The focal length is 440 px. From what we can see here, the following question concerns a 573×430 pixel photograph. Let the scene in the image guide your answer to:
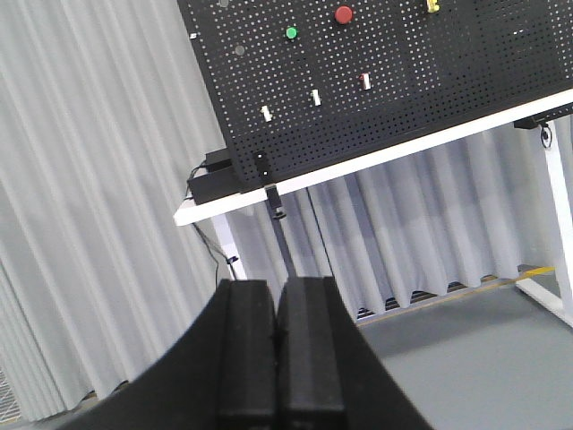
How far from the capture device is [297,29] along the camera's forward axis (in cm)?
105.6

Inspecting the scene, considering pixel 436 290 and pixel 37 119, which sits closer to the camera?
pixel 37 119

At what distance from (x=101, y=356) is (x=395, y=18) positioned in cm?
181.5

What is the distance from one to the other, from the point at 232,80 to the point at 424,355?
123.2 centimetres

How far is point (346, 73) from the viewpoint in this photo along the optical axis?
1.08 metres

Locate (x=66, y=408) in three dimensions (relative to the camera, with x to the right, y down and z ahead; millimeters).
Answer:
(-919, 929, 1950)

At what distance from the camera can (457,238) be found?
1.90 metres

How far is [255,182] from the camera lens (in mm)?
1128

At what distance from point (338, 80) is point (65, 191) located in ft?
4.28

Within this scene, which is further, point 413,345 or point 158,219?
point 158,219

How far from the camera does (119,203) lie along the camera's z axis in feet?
6.13

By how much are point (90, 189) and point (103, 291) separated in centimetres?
45.0

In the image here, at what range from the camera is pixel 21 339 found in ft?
6.15

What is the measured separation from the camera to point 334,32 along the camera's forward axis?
1.06m

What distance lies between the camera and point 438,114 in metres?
1.11

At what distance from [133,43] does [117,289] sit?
1.04m

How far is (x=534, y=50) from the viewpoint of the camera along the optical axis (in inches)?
42.99

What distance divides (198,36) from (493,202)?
1.42 metres

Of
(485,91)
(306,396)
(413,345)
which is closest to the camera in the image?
(306,396)

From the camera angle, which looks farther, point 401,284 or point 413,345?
point 401,284

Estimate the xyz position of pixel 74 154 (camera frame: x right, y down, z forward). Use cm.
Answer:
(-82.1, -16.9, 180.7)

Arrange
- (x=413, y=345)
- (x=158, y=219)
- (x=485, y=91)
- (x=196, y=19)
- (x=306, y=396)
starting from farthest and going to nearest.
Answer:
(x=158, y=219) → (x=413, y=345) → (x=485, y=91) → (x=196, y=19) → (x=306, y=396)

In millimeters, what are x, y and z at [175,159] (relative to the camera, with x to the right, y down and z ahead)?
(-422, -151, 1848)
